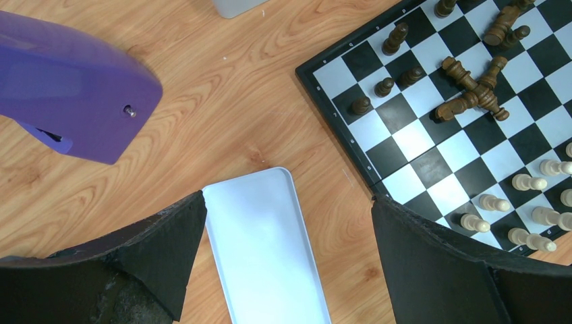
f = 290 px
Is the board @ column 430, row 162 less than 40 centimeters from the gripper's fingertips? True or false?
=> True
